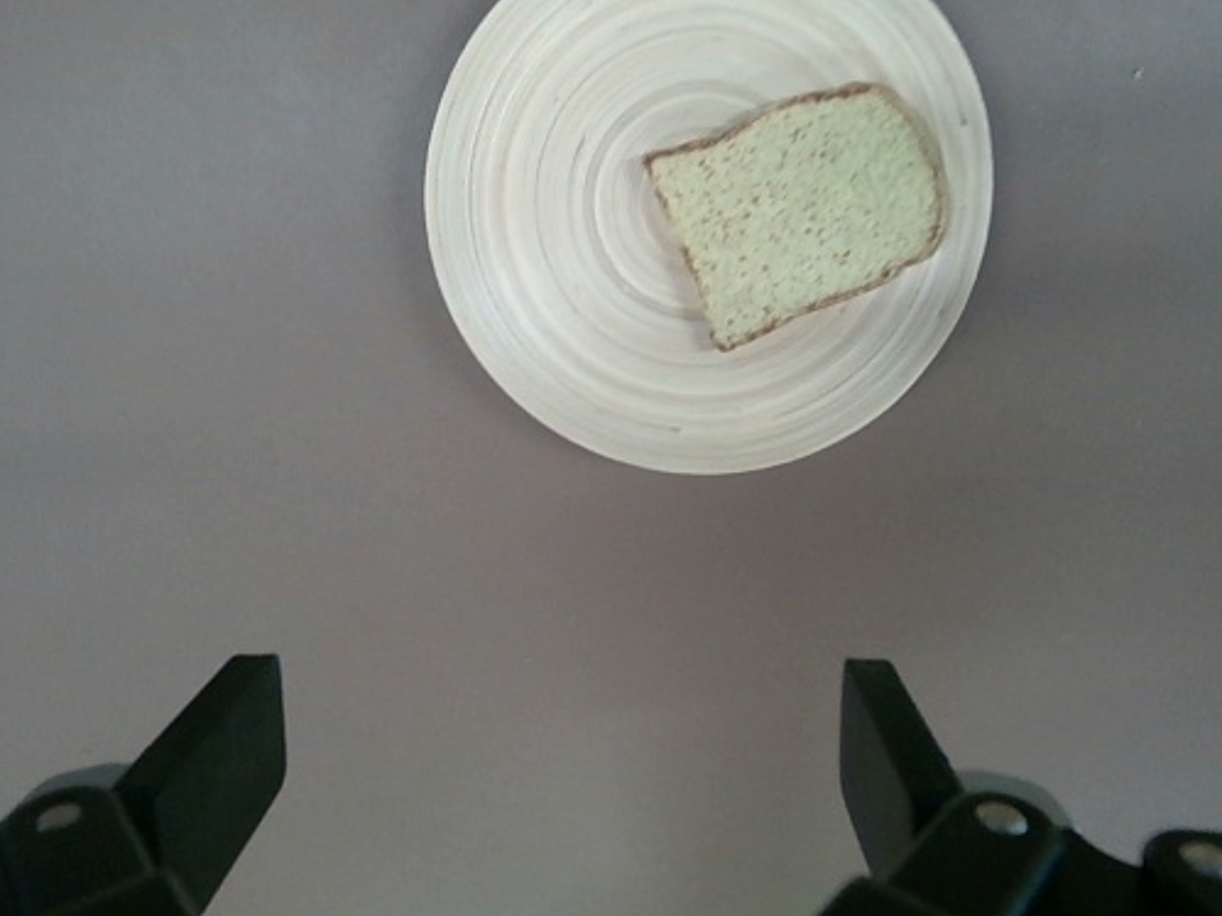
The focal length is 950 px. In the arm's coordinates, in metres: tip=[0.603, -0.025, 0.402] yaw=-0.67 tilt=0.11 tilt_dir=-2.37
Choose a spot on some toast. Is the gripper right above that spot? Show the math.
Toast: at (802, 214)
Where the gripper would land: (614, 329)
Error right in the image: about 0.103 m
Error up in the image: about 0.065 m
Image right, in the arm's axes = (cos(yaw), sin(yaw)) = (cos(-0.67), sin(-0.67)) = (0.784, -0.621)
Image up, in the arm's axes = (-sin(yaw), cos(yaw)) = (0.621, 0.784)
Move = error right * image right + error up * image up = 0.103 * (0.784, -0.621) + 0.065 * (0.621, 0.784) = (0.121, -0.013) m
Goal = tip + move = (0.603, -0.025) + (0.121, -0.013) = (0.724, -0.038) m
Distance to move = sqrt(0.121^2 + (-0.013)^2) = 0.122 m
Lined up (within 0.02 m)? 0.122 >= 0.02, so no
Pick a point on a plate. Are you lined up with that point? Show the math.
Plate: at (564, 251)
Where the gripper would land: (614, 329)
Error right in the image: about -0.027 m
Error up in the image: about 0.046 m
Image right, in the arm's axes = (cos(yaw), sin(yaw)) = (cos(-0.67), sin(-0.67)) = (0.784, -0.621)
Image up, in the arm's axes = (-sin(yaw), cos(yaw)) = (0.621, 0.784)
Move = error right * image right + error up * image up = -0.027 * (0.784, -0.621) + 0.046 * (0.621, 0.784) = (0.007, 0.053) m
Goal = tip + move = (0.603, -0.025) + (0.007, 0.053) = (0.610, 0.028) m
Distance to move = sqrt(0.007^2 + 0.053^2) = 0.053 m
Lined up (within 0.02 m)? 0.053 >= 0.02, so no
